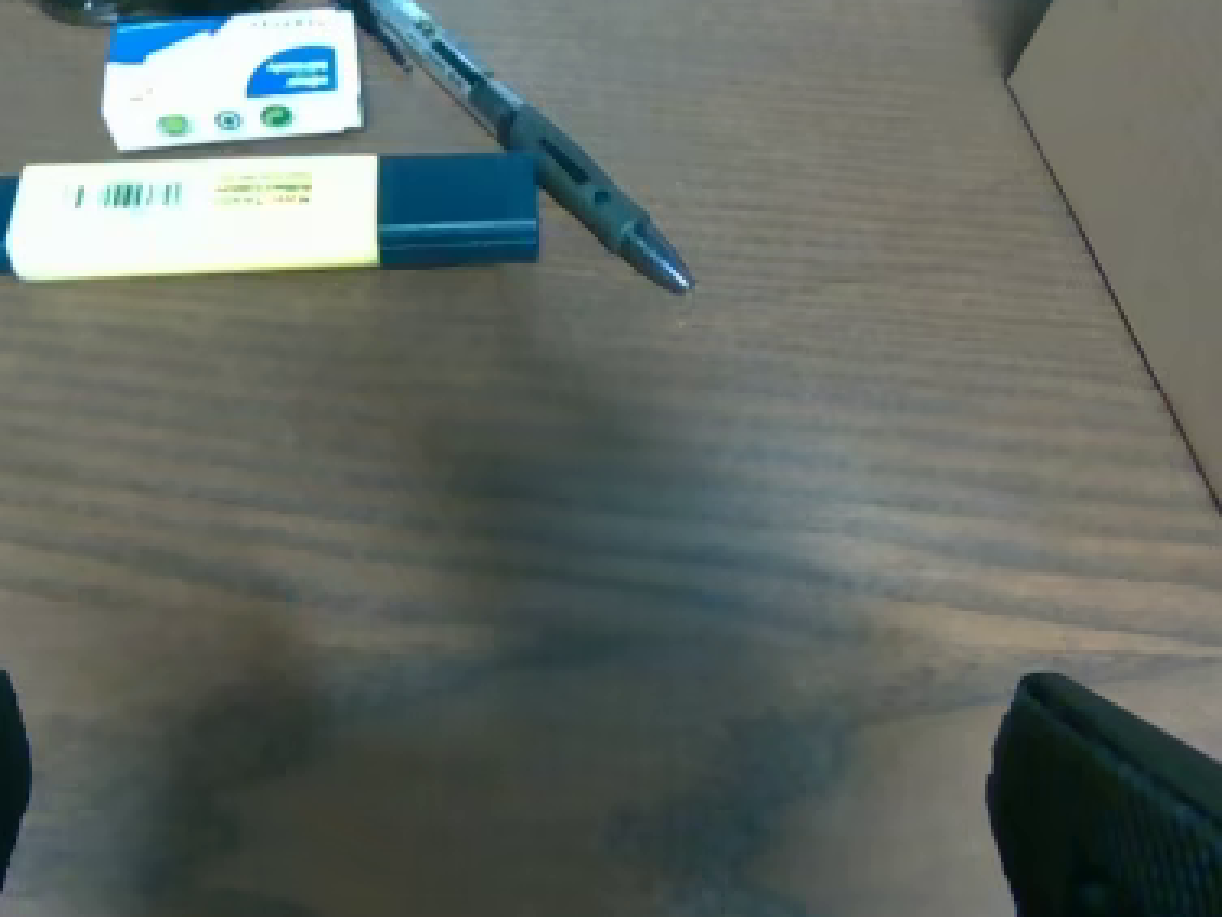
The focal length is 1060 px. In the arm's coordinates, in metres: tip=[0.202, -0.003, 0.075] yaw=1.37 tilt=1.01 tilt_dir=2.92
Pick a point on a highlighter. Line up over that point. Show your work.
Highlighter: pixel (164, 219)
Spot straight below the gripper: (477, 853)
Gap right in the picture ~ -0.066 m
Gap up in the picture ~ 0.115 m
Picture right, in the arm's axes = (cos(yaw), sin(yaw)) = (cos(1.37), sin(1.37)) = (0.199, 0.980)
Picture up, in the arm's axes = (-sin(yaw), cos(yaw)) = (-0.980, 0.199)
Move = gap right * picture right + gap up * picture up = -0.066 * (0.199, 0.980) + 0.115 * (-0.980, 0.199) = (-0.126, -0.042) m
Target = tip + move = (0.202, -0.003) + (-0.126, -0.042) = (0.076, -0.045) m
Length of the move = sqrt((-0.126)**2 + (-0.042)**2) = 0.133 m
Lined up before moving (within 0.02 m)? 0.133 >= 0.02, so no
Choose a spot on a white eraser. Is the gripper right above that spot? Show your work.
White eraser: pixel (216, 79)
Spot straight below the gripper: (477, 853)
Gap right in the picture ~ -0.061 m
Gap up in the picture ~ 0.153 m
Picture right, in the arm's axes = (cos(yaw), sin(yaw)) = (cos(1.37), sin(1.37)) = (0.199, 0.980)
Picture up, in the arm's axes = (-sin(yaw), cos(yaw)) = (-0.980, 0.199)
Move = gap right * picture right + gap up * picture up = -0.061 * (0.199, 0.980) + 0.153 * (-0.980, 0.199) = (-0.162, -0.029) m
Target = tip + move = (0.202, -0.003) + (-0.162, -0.029) = (0.040, -0.032) m
Length of the move = sqrt((-0.162)**2 + (-0.029)**2) = 0.165 m
Lined up (within 0.02 m)? 0.165 >= 0.02, so no
